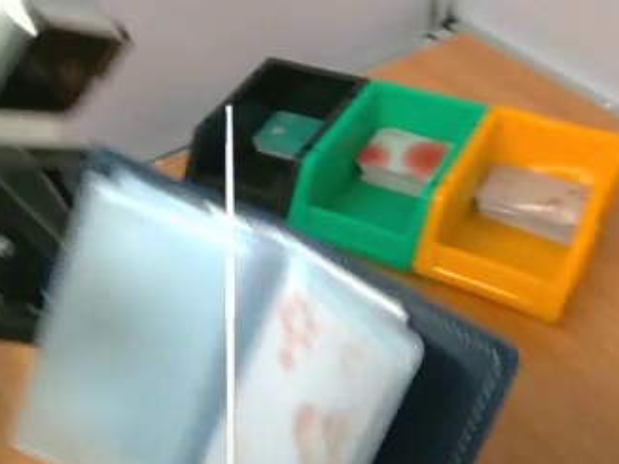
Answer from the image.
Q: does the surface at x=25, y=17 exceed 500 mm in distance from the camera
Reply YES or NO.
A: NO.
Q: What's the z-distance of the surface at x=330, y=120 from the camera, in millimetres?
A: 709 mm.
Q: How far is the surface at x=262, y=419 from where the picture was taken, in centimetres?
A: 20.8 cm.
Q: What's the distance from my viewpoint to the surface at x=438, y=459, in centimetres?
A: 20.0 cm.
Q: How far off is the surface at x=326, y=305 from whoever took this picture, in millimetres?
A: 204 mm.
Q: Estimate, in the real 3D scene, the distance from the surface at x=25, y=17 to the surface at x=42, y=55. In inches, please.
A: 0.5 in.
